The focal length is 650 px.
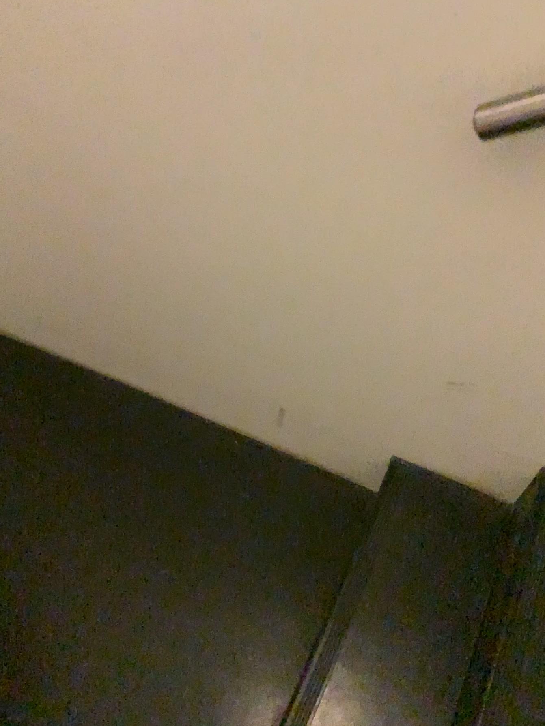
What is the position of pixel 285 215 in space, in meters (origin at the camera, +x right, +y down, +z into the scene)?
(0.02, -0.24, 1.08)

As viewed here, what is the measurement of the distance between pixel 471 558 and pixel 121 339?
95 cm

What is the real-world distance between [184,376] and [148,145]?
64 cm

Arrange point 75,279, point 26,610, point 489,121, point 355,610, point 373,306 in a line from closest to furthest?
point 489,121 < point 373,306 < point 355,610 < point 26,610 < point 75,279

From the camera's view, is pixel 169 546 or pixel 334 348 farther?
pixel 169 546

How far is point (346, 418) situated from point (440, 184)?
642mm

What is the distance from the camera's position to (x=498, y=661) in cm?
104

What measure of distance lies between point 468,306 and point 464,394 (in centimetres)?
22

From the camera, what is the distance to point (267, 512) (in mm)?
1547

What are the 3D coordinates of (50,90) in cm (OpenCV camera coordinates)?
(-38, -47, 112)

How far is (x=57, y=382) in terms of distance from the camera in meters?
1.78

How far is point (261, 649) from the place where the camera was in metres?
1.35

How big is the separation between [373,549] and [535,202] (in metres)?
0.75

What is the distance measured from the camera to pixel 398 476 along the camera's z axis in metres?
1.44

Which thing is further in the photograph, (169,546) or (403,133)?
(169,546)

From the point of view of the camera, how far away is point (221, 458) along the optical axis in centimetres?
163

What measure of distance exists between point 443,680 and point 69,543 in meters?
0.85

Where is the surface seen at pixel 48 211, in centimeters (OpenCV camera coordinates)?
(-48, -32, 138)

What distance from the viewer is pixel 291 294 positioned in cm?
122

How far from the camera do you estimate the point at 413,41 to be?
0.79m

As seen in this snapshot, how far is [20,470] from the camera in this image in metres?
1.60

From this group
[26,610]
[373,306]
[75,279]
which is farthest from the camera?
[75,279]

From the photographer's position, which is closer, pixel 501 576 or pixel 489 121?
pixel 489 121
